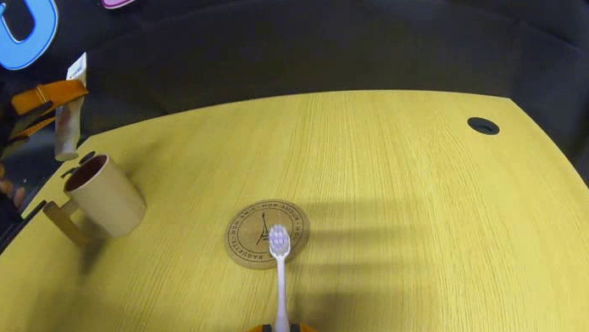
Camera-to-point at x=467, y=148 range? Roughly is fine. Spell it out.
Fourteen inches.
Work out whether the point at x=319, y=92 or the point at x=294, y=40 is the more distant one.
The point at x=319, y=92.
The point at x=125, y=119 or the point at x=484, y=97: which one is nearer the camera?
The point at x=484, y=97.
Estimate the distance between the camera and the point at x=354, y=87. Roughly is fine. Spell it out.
Twenty inches.
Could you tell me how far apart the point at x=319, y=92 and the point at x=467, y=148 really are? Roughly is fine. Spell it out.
Twelve inches.
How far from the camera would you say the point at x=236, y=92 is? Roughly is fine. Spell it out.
Twenty-one inches.
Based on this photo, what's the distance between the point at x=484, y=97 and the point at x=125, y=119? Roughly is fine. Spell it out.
Thirty-two inches.
